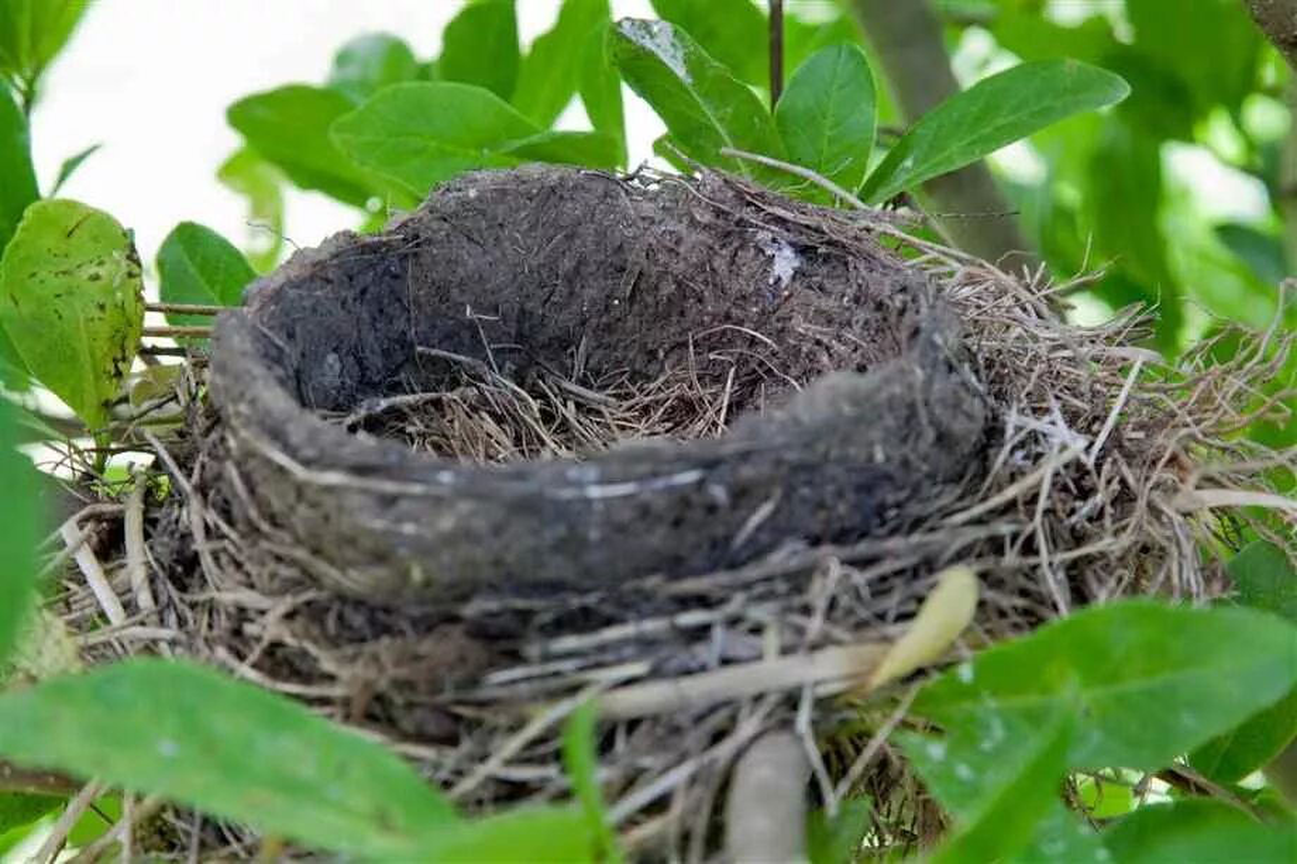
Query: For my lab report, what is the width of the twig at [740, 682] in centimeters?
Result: My estimate is 0.4 centimeters.
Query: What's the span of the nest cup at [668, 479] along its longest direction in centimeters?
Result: Probably 16.7 centimeters.
